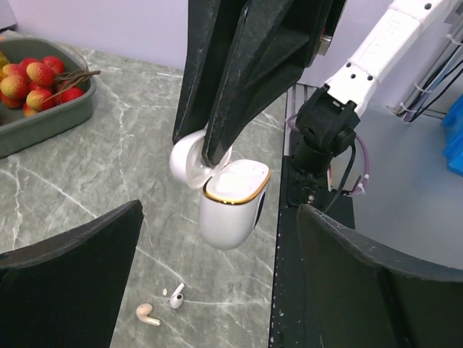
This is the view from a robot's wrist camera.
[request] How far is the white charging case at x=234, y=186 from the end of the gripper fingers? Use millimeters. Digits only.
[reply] 31
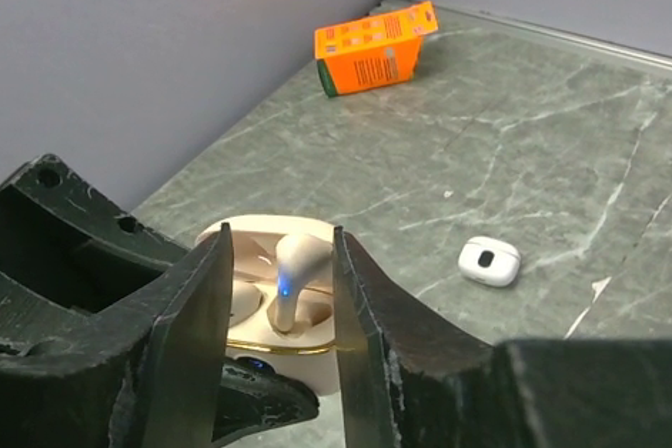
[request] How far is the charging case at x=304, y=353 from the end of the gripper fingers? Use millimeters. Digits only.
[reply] 31
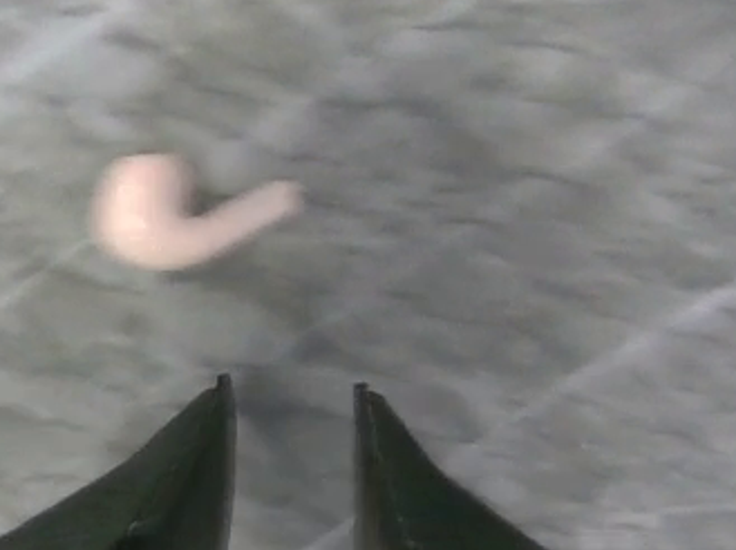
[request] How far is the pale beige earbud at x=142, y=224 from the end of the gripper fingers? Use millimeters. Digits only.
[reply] 40
